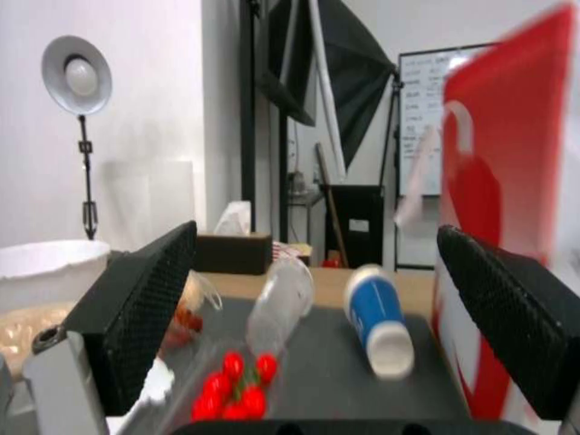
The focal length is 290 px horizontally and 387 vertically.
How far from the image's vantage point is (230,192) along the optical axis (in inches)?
41.35

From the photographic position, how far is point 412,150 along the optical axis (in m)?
2.506

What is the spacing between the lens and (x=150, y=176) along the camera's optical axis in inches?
34.89

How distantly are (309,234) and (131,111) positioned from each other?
1.291 metres

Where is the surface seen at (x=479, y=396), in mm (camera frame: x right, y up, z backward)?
(183, -130, -283)

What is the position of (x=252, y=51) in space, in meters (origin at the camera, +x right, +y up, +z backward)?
(-0.121, 0.400, -0.932)

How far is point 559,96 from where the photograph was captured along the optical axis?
19.2 centimetres

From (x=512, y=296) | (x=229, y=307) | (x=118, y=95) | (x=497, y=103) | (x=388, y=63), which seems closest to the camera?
(x=512, y=296)

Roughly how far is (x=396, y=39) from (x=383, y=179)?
957mm

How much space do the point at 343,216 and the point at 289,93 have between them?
1.946 m

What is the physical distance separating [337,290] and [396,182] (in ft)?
6.939

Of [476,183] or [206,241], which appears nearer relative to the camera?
[476,183]

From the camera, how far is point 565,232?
200 mm

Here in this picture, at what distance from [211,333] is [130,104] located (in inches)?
27.72

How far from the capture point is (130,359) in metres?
0.075

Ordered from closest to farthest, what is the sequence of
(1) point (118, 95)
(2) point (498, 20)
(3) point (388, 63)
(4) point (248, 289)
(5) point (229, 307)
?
(5) point (229, 307) < (4) point (248, 289) < (1) point (118, 95) < (3) point (388, 63) < (2) point (498, 20)

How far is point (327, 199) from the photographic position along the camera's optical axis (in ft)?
9.114

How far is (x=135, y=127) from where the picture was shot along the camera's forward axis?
0.929 metres

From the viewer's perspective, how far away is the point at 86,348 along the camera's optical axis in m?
0.066

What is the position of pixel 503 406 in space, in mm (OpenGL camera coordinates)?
(177, -117, -242)

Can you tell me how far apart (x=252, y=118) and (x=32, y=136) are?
0.781m

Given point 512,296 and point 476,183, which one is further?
point 476,183

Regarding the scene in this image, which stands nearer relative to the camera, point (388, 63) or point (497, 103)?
point (497, 103)
